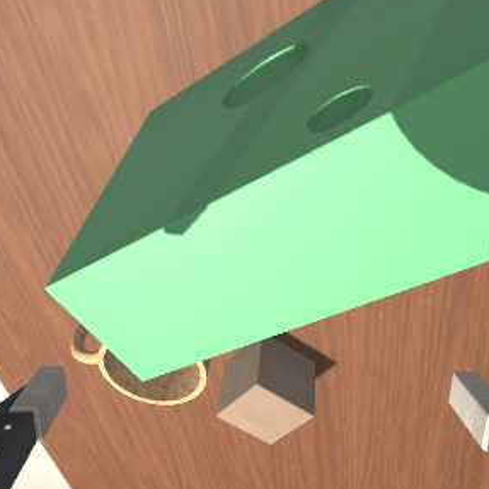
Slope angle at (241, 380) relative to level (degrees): 90 deg
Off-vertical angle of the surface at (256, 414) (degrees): 90 deg
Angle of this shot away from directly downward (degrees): 37 deg
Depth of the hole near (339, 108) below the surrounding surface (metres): 0.006 m
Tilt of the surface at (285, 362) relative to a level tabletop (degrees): 90 deg
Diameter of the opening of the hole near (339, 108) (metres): 0.024 m
